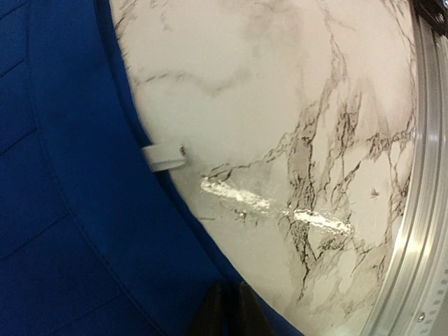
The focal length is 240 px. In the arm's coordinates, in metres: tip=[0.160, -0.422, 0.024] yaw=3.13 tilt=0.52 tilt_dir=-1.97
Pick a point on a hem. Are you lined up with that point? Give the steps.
Hem: at (204, 257)
Going straight down, the gripper lands at: (228, 291)
Error right in the image ~ -0.009 m
Error up in the image ~ 0.016 m
Image right, in the arm's axes = (cos(yaw), sin(yaw)) = (cos(3.13), sin(3.13)) = (-1.000, 0.012)
Image up, in the arm's axes = (-sin(yaw), cos(yaw)) = (-0.012, -1.000)
Move = error right * image right + error up * image up = -0.009 * (-1.000, 0.012) + 0.016 * (-0.012, -1.000) = (0.009, -0.016) m
New position = tip + move = (0.160, -0.422) + (0.009, -0.016) = (0.169, -0.438) m
Length of the move = sqrt(0.009**2 + (-0.016)**2) = 0.018 m
Lined up (within 0.02 m)? 0.018 < 0.02, so yes
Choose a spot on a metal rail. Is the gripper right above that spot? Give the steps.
Metal rail: at (427, 210)
Going straight down, the gripper lands at: (228, 291)
Error right in the image ~ 0.159 m
Error up in the image ~ 0.023 m
Image right, in the arm's axes = (cos(yaw), sin(yaw)) = (cos(3.13), sin(3.13)) = (-1.000, 0.012)
Image up, in the arm's axes = (-sin(yaw), cos(yaw)) = (-0.012, -1.000)
Move = error right * image right + error up * image up = 0.159 * (-1.000, 0.012) + 0.023 * (-0.012, -1.000) = (-0.159, -0.021) m
New position = tip + move = (0.160, -0.422) + (-0.159, -0.021) = (0.001, -0.443) m
Length of the move = sqrt((-0.159)**2 + (-0.021)**2) = 0.160 m
Lined up (within 0.02 m)? 0.160 >= 0.02, so no
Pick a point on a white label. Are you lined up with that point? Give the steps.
White label: at (164, 155)
Going straight down, the gripper lands at: (228, 291)
Error right in the image ~ -0.027 m
Error up in the image ~ 0.061 m
Image right, in the arm's axes = (cos(yaw), sin(yaw)) = (cos(3.13), sin(3.13)) = (-1.000, 0.012)
Image up, in the arm's axes = (-sin(yaw), cos(yaw)) = (-0.012, -1.000)
Move = error right * image right + error up * image up = -0.027 * (-1.000, 0.012) + 0.061 * (-0.012, -1.000) = (0.026, -0.061) m
New position = tip + move = (0.160, -0.422) + (0.026, -0.061) = (0.186, -0.483) m
Length of the move = sqrt(0.026**2 + (-0.061)**2) = 0.066 m
Lined up (within 0.02 m)? 0.066 >= 0.02, so no
